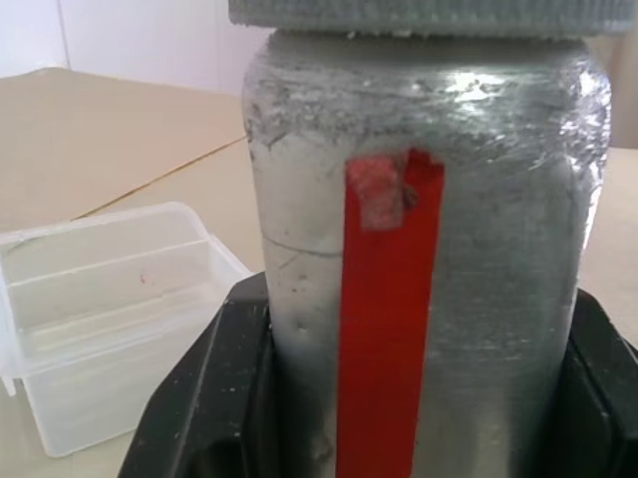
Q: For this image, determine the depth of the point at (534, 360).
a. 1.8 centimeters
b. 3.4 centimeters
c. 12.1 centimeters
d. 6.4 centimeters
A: d
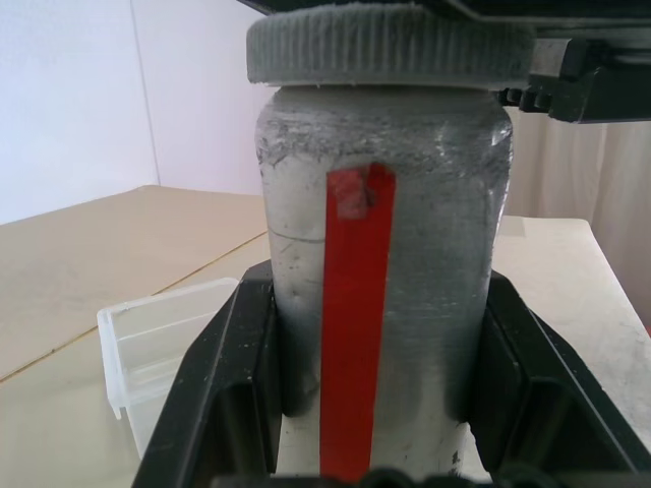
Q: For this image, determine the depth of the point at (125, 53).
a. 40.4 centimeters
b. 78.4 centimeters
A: b
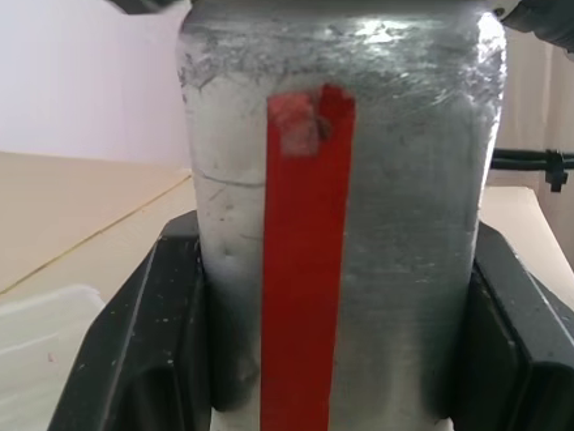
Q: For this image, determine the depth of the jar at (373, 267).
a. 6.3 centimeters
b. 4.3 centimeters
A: a
